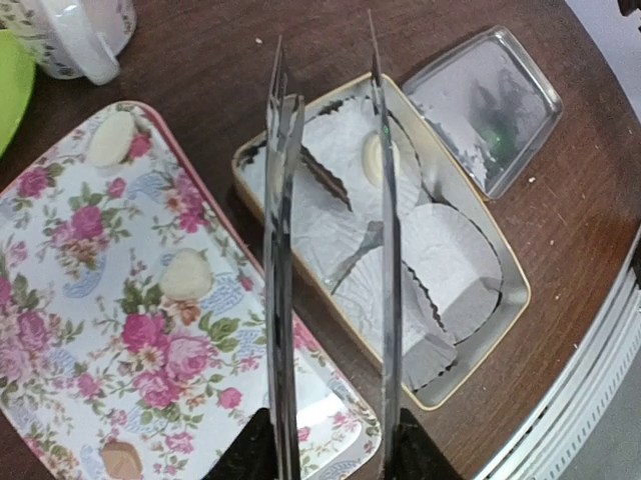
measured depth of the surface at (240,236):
212 mm.
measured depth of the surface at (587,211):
306 mm.
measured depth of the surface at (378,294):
226 mm.
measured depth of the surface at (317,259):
219 mm.
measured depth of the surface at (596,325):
300 mm.
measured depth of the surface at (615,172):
334 mm.
